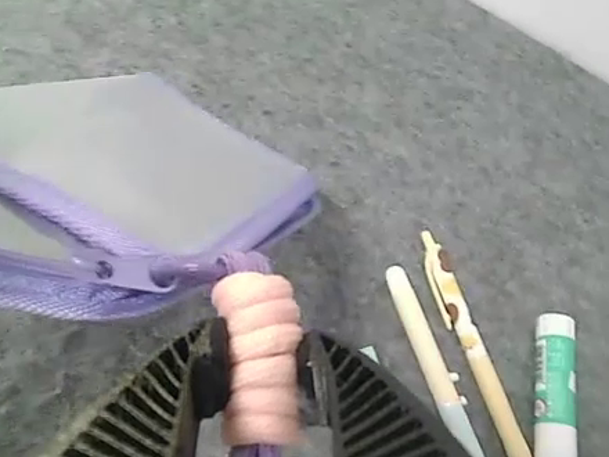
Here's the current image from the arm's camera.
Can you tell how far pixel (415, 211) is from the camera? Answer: 37.6 cm
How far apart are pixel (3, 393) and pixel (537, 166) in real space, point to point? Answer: 33.6 cm
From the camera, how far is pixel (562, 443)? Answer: 30.0 cm
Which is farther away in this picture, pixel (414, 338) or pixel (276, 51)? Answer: pixel (276, 51)
